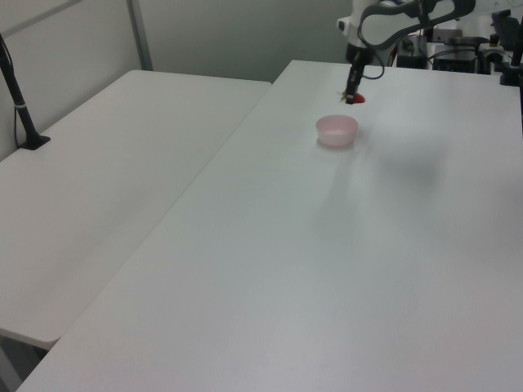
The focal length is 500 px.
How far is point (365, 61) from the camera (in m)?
1.286
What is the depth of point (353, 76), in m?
1.303
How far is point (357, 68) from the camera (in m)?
1.300
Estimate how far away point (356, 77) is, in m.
1.324
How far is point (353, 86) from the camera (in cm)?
131.0
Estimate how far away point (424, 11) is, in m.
1.022
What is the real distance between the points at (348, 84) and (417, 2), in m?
0.319
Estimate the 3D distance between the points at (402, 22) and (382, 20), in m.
0.045
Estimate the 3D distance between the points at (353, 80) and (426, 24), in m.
0.286
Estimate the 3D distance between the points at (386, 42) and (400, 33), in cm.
4.0
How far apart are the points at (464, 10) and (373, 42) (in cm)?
20.3
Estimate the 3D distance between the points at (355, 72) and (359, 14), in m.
0.156
